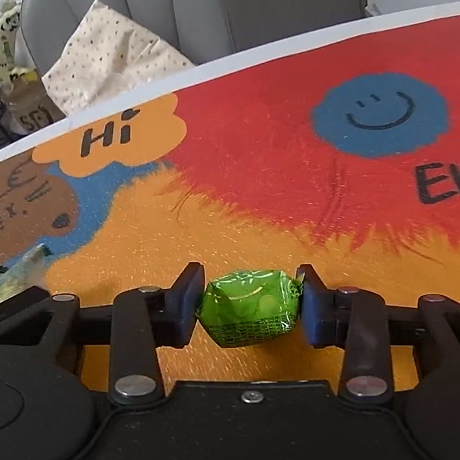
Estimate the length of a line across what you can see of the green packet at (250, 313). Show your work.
True span ≈ 2.6 cm
Edge pixels: (250, 270), (250, 344)
Span in pixels = 344 − 270 = 74 px
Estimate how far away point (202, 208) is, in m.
0.24
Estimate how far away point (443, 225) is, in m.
0.19
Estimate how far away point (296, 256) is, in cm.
19.9
